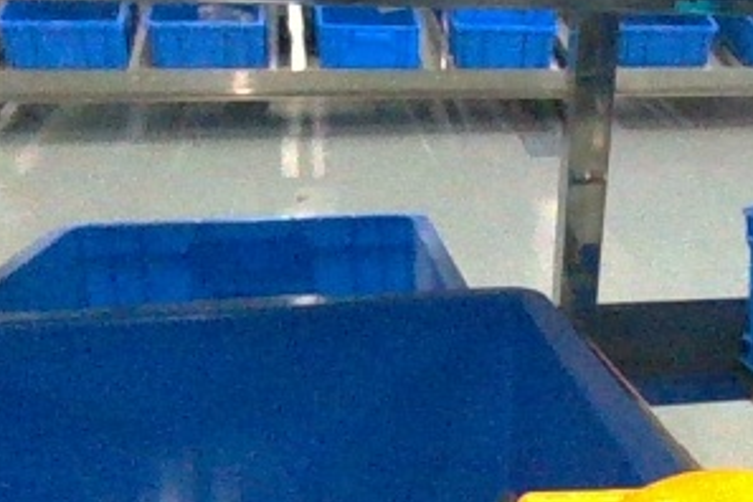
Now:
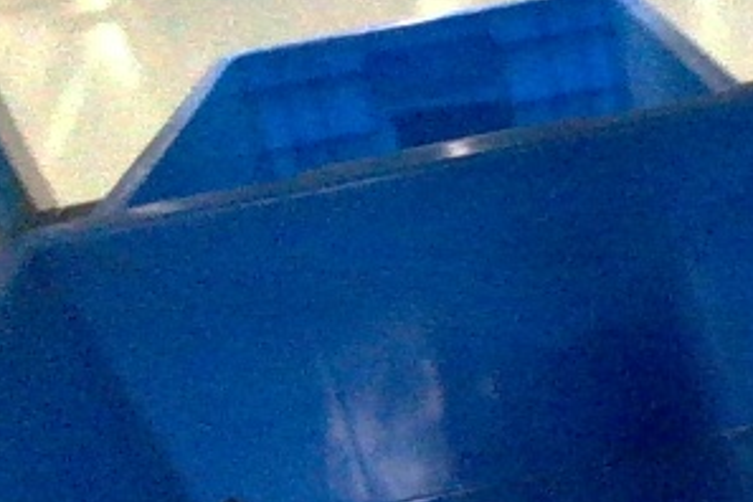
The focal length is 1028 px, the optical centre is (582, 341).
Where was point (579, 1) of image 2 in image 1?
[391, 222]
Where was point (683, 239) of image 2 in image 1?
[394, 399]
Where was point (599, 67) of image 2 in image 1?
[395, 277]
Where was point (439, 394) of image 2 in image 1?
out of view
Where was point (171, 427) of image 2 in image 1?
out of view
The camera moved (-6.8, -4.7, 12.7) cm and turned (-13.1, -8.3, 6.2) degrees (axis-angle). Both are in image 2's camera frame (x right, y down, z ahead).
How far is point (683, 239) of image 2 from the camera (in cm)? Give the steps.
Match in image 1: (394, 399)
Lens distortion: small
Corrected for the turn = (394, 399) rotated by (13.1, 8.3, -6.2) degrees = (539, 175)
Disparity in x = 539 - 683 = -144 px
Pixels from centre = 539 - 582 = -43 px
Depth = (focal length × move right - pixels from centre × move ahead) / disparity = (1028 × (-6.8) - (-43) × 12.7) / (-144) = (-6990.4 - (-546.1)) / (-144) = -6444.3 / (-144) = 44.8 cm
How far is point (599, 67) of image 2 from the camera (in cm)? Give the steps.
Match in image 1: (395, 277)
Lens distortion: small
Corrected for the turn = (395, 277) rotated by (13.1, 8.3, -6.2) degrees = (523, 50)
Disparity in x = 523 - 599 = -76 px
Pixels from centre = 523 - 582 = -59 px
Depth = (focal length × move right - pixels from centre × move ahead) / disparity = (1028 × (-6.8) - (-59) × 12.7) / (-76) = (-6990.4 - (-749.3)) / (-76) = -6241.1 / (-76) = 82.1 cm
